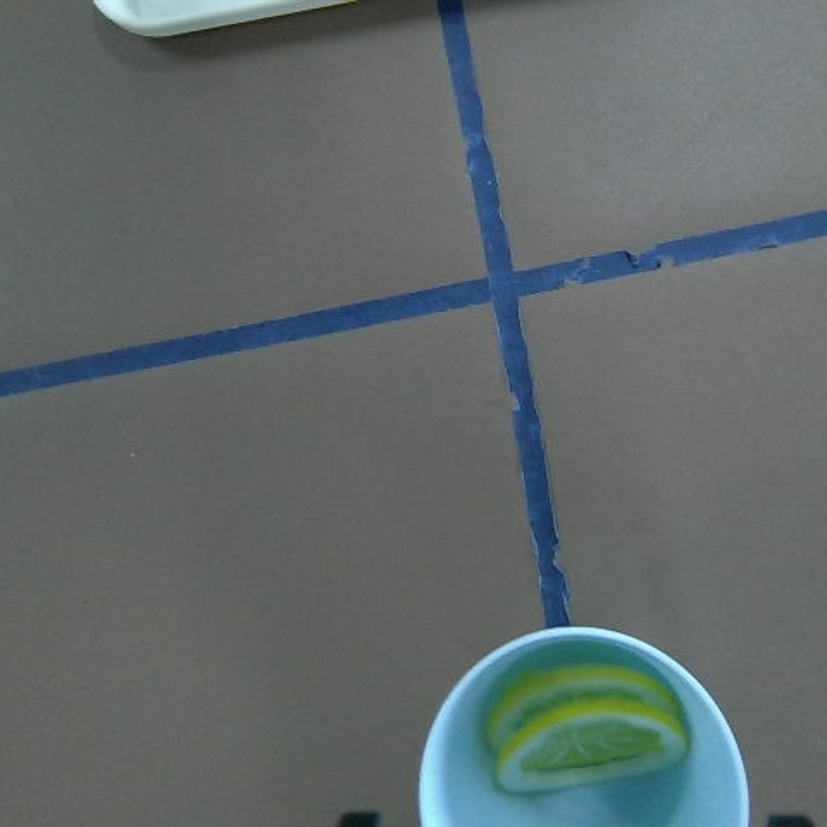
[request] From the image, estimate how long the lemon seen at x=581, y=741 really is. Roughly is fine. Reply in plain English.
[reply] It's 6 centimetres long.
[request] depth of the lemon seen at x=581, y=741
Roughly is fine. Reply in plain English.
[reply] I'd estimate 25 centimetres.
